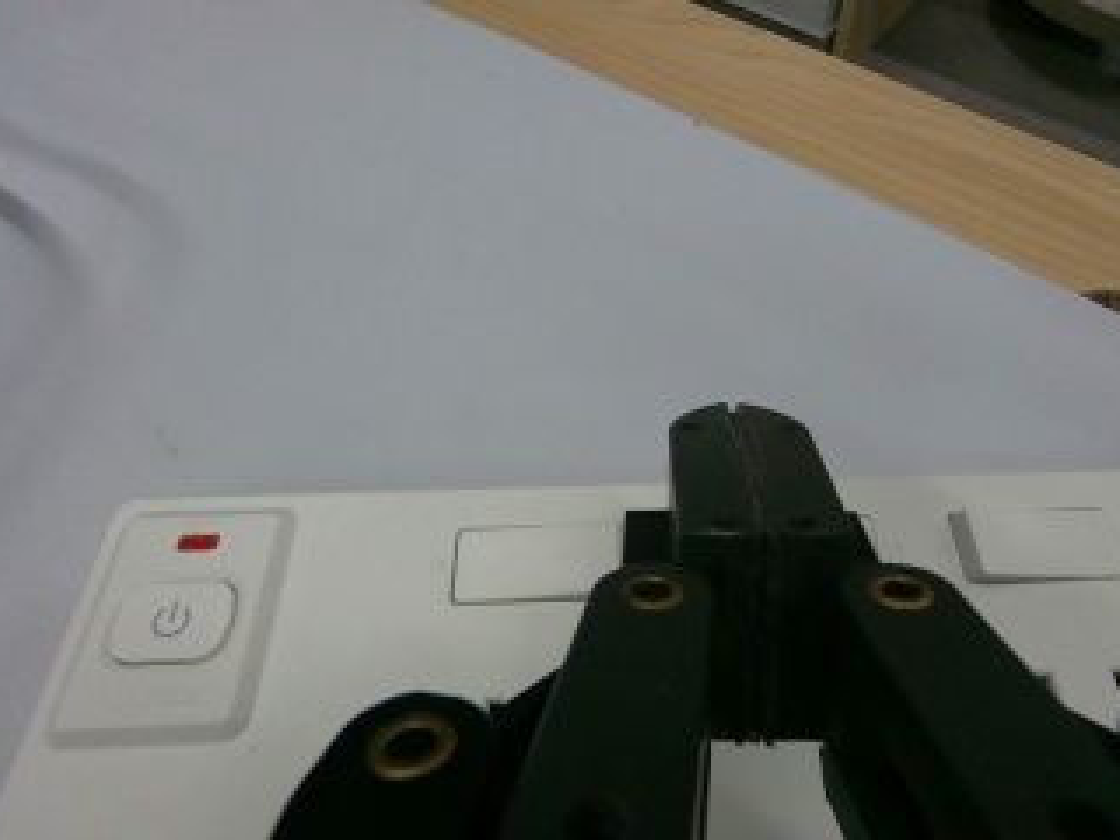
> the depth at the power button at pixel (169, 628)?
12.0 cm
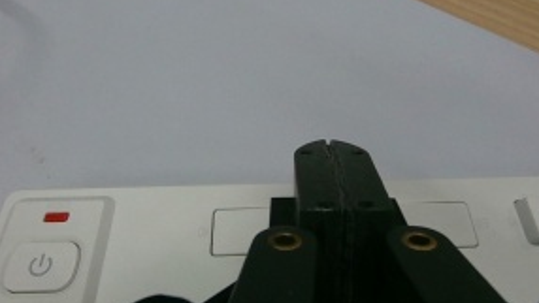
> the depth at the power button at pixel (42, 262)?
10.7 cm
